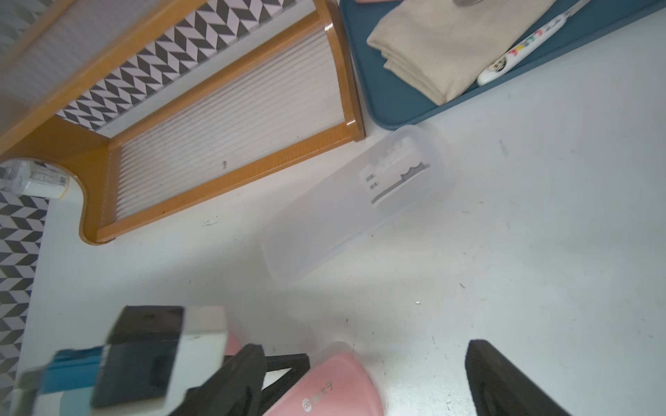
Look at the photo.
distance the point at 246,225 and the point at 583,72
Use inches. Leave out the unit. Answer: 14.6
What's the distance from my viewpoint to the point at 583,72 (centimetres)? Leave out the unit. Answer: 20.3
